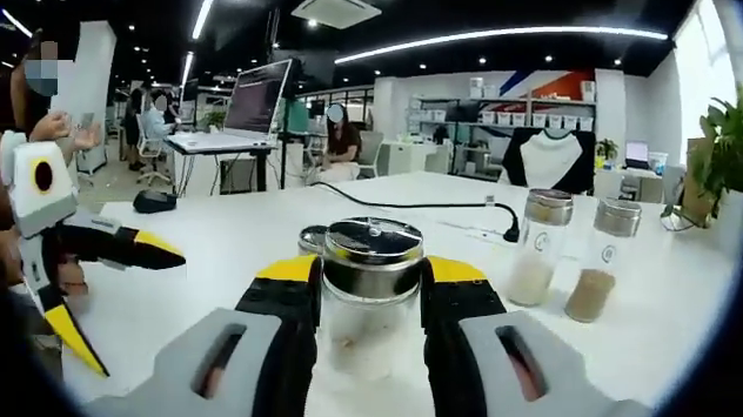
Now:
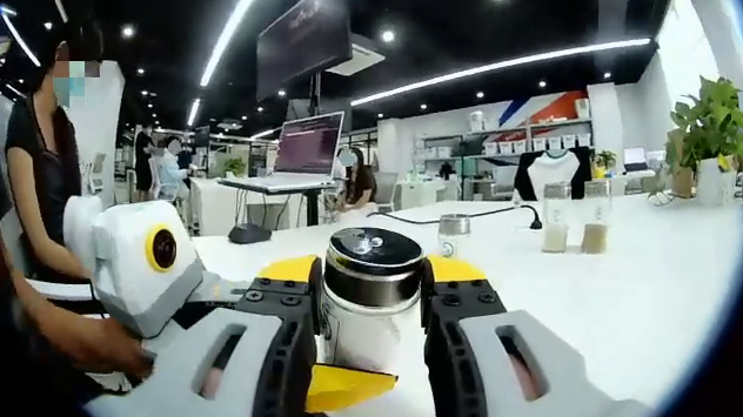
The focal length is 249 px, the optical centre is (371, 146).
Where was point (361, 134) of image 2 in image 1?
[358, 90]
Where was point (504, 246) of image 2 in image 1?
hidden
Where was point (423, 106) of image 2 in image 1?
[422, 66]
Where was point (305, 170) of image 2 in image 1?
[246, 127]
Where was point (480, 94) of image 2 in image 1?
[482, 60]
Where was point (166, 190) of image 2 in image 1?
[151, 146]
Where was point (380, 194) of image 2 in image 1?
[365, 154]
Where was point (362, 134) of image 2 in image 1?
[359, 90]
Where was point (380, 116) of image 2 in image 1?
[377, 73]
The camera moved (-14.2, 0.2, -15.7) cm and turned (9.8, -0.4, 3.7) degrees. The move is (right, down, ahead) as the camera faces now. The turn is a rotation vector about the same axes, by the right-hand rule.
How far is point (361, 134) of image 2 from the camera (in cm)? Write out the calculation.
In image 1: (358, 90)
Lens distortion: small
Corrected for the turn = (358, 90) rotated by (-9.8, 0.4, -3.7) degrees = (358, 134)
Disparity in x = 358 - 361 = -3 px, too small to triangulate
Estimated depth ≈ 630.6 cm
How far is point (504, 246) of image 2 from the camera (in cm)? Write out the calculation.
In image 1: hidden, so can't triangulate
Estimated depth ≈ 40.5 cm
